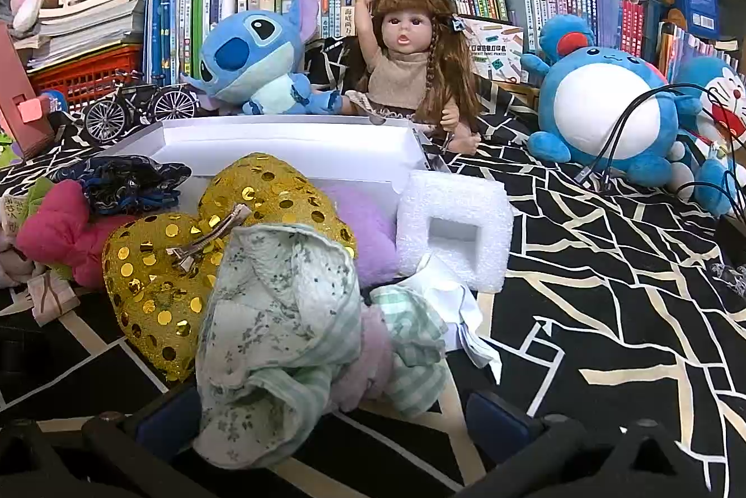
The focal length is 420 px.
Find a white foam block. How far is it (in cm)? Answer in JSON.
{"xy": [457, 218], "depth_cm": 20.4}
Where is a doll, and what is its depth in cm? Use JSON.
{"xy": [417, 56], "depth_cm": 45.7}
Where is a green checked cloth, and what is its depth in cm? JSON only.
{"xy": [280, 326], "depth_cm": 10.1}
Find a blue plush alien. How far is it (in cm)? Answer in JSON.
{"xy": [252, 53], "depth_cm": 44.1}
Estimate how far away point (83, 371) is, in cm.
15.8
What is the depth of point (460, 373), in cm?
16.6
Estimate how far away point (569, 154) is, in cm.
46.1
